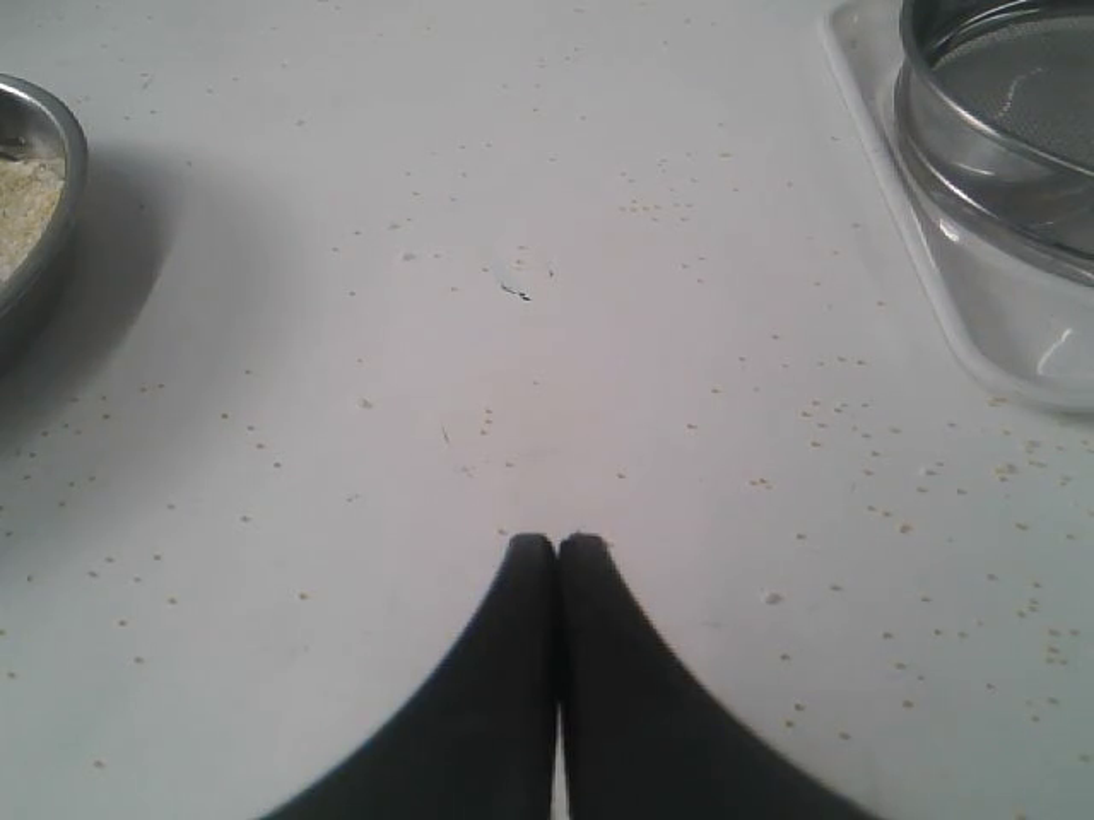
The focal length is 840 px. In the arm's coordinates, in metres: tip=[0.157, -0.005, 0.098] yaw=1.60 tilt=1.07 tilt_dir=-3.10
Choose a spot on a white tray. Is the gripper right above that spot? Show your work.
White tray: pixel (1016, 323)
Spot straight below the gripper: (561, 811)
Error right in the image ≈ 0.161 m
Error up in the image ≈ 0.154 m
Image right, in the arm's axes = (cos(yaw), sin(yaw)) = (cos(1.60), sin(1.60)) = (-0.029, 1.000)
Image up, in the arm's axes = (-sin(yaw), cos(yaw)) = (-1.000, -0.029)
Move = error right × image right + error up × image up = 0.161 × (-0.029, 1.000) + 0.154 × (-1.000, -0.029) = (-0.159, 0.157) m
New position = tip + move = (0.157, -0.005) + (-0.159, 0.157) = (-0.002, 0.152) m
Length of the move = √((-0.159)² + 0.157²) = 0.223 m
Lined up (within 0.02 m)? 0.223 ≥ 0.02, so no
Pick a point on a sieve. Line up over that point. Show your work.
Sieve: pixel (982, 118)
Spot straight below the gripper: (561, 811)
Error right in the image ≈ 0.147 m
Error up in the image ≈ 0.204 m
Image right, in the arm's axes = (cos(yaw), sin(yaw)) = (cos(1.60), sin(1.60)) = (-0.029, 1.000)
Image up, in the arm's axes = (-sin(yaw), cos(yaw)) = (-1.000, -0.029)
Move = error right × image right + error up × image up = 0.147 × (-0.029, 1.000) + 0.204 × (-1.000, -0.029) = (-0.208, 0.141) m
New position = tip + move = (0.157, -0.005) + (-0.208, 0.141) = (-0.051, 0.136) m
Length of the move = √((-0.208)² + 0.141²) = 0.251 m
Already lined up (within 0.02 m)? 0.251 ≥ 0.02, so no
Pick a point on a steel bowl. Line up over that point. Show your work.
Steel bowl: pixel (40, 128)
Spot straight below the gripper: (561, 811)
Error right in the image ≈ -0.220 m
Error up in the image ≈ 0.263 m
Image right, in the arm's axes = (cos(yaw), sin(yaw)) = (cos(1.60), sin(1.60)) = (-0.029, 1.000)
Image up, in the arm's axes = (-sin(yaw), cos(yaw)) = (-1.000, -0.029)
Move = error right × image right + error up × image up = -0.220 × (-0.029, 1.000) + 0.263 × (-1.000, -0.029) = (-0.257, -0.228) m
New position = tip + move = (0.157, -0.005) + (-0.257, -0.228) = (-0.100, -0.233) m
Length of the move = √((-0.257)² + (-0.228)²) = 0.344 m
Already lined up (within 0.02 m)? 0.344 ≥ 0.02, so no
